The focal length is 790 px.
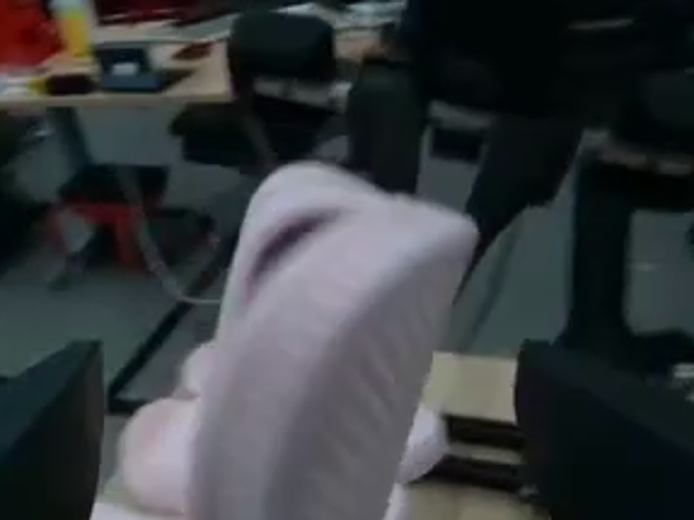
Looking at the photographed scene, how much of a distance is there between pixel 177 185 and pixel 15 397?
3.422m

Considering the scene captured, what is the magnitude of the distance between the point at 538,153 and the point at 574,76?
31mm

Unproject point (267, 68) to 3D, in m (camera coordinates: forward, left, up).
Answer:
(0.312, 0.033, 0.077)

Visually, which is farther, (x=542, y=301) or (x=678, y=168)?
(x=542, y=301)

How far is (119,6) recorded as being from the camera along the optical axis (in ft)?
11.008

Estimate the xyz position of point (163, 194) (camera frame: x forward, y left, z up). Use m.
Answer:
(3.157, 0.763, 0.269)

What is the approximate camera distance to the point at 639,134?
12.10 inches

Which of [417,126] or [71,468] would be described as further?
[417,126]

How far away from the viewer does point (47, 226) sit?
3.330 meters

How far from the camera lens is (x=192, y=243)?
10.050 ft

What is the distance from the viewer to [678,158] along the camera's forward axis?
0.311 m

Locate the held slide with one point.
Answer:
[310,409]

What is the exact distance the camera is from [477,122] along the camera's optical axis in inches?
12.42

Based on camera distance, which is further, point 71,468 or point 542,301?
point 542,301

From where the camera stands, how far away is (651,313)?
2370 mm

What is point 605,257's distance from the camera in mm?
647

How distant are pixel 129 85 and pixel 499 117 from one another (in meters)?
2.109
